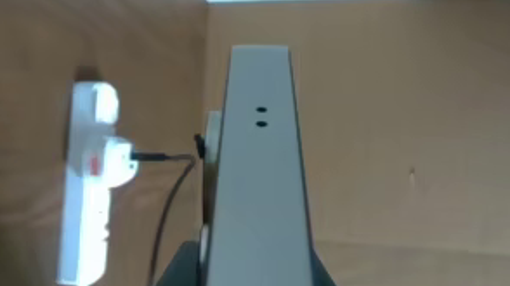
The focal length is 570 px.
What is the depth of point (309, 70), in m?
0.972
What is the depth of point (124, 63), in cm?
72.0
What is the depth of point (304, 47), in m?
0.982
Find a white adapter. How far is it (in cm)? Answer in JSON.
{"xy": [101, 167], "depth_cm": 56.4}
